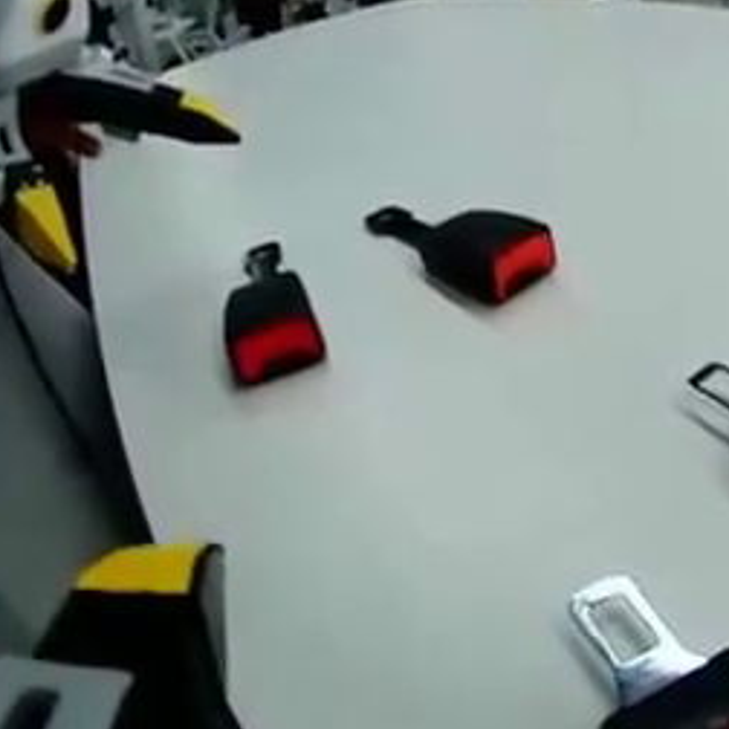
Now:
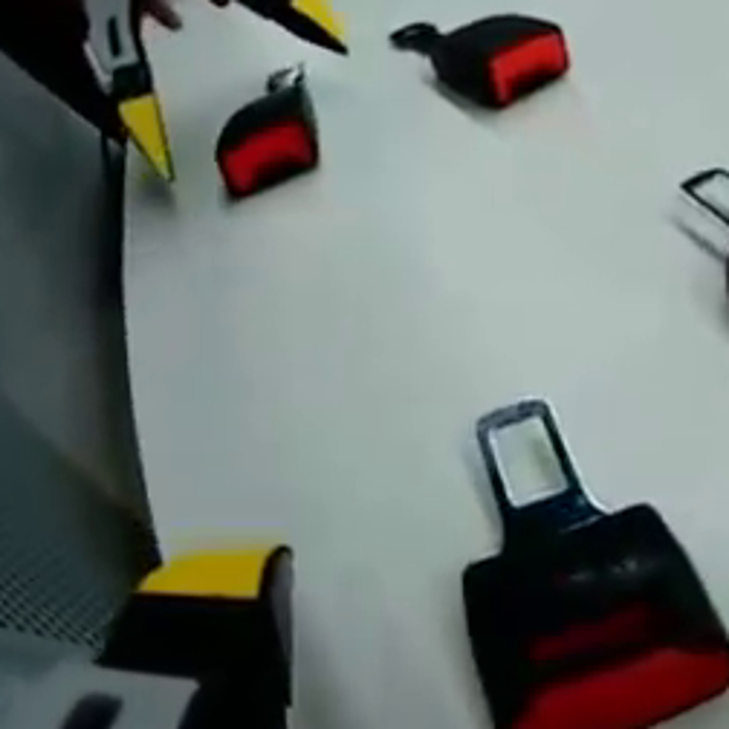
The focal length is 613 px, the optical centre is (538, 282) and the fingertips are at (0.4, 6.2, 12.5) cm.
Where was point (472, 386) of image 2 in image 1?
[544, 569]
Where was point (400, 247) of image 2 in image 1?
[435, 444]
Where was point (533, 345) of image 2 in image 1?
[583, 528]
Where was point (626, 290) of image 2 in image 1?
[655, 475]
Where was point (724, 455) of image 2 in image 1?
out of view
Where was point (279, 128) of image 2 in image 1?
[285, 322]
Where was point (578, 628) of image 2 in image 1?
out of view
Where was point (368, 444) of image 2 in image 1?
[461, 629]
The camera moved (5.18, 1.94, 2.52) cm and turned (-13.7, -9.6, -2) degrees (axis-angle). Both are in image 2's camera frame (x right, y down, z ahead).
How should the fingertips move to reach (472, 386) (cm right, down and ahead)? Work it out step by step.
In image 1: (544, 569)
Lens distortion: large, but it has little effect on this depth
With the camera's turn undone = (544, 569) rotated by (13.7, 9.6, 2) degrees = (637, 410)
Shift in x = 637 − 472 = 165 px
Pixels from centre = 637 − 538 = 99 px
Depth = (focal length × move right − pixels from centre × move ahead) ÷ shift = (613 × 5.18 − 99 × 2.52) ÷ 165 = (3175.34 − 249.48) ÷ 165 = 2925.86 ÷ 165 = 17.7 cm
Right of the camera = (x − centre x) × depth ÷ focal length = (472 − 538) × 17.7 ÷ 613 = -1.9 cm
Down from the camera = (y − centre y) × depth ÷ focal length = (386 − 282) × 17.7 ÷ 613 = 3.0 cm
From the fingertips = (right, down, depth) − fingertips = (-1.9, 3.0, 17.7) − (0.4, 6.2, 12.5) = (-2.3, -3.2, 5.2) cm
Between the fingers? no
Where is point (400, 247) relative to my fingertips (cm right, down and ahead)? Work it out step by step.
In image 1: (435, 444)
Lens distortion: small
With the camera's turn undone = (435, 444) rotated by (13.7, 9.6, 2) degrees = (538, 291)
Shift in x = 538 − 400 = 138 px
Pixels from centre = 538 − 538 = 0 px
Depth = (focal length × move right − pixels from centre × move ahead) ÷ shift = (613 × 5.18 − 0 × 2.52) ÷ 138 = (3175.34 − 0) ÷ 138 = 3175.34 ÷ 138 = 23.0 cm
Right of the camera = (x − centre x) × depth ÷ focal length = (400 − 538) × 23.0 ÷ 613 = -5.2 cm
Down from the camera = (y − centre y) × depth ÷ focal length = (247 − 282) × 23.0 ÷ 613 = -1.3 cm
From the fingertips = (right, down, depth) − fingertips = (-5.2, -1.3, 23.0) − (0.4, 6.2, 12.5) = (-5.6, -7.5, 10.5) cm
Between the fingers? no
